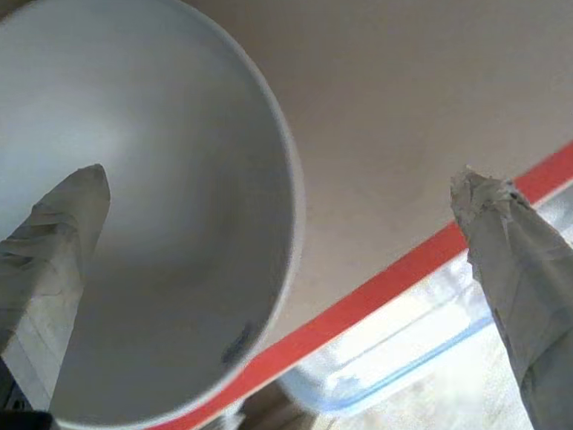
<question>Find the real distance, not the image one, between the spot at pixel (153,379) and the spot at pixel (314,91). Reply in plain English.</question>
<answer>Going straight from the spot at pixel (153,379) to the spot at pixel (314,91) covers 3.9in.</answer>
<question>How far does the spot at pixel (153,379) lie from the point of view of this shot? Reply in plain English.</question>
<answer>The depth of the spot at pixel (153,379) is 4.8in.</answer>
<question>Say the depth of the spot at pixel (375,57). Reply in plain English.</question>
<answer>The camera is separated from the spot at pixel (375,57) by 6.0in.</answer>
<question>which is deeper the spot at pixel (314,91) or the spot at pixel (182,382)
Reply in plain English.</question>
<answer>Out of the spot at pixel (314,91) and the spot at pixel (182,382), the one further from the camera is the spot at pixel (314,91).</answer>
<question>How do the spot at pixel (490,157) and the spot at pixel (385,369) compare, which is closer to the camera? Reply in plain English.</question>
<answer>Of the spot at pixel (385,369) and the spot at pixel (490,157), the one nearer the lens is the spot at pixel (490,157).</answer>
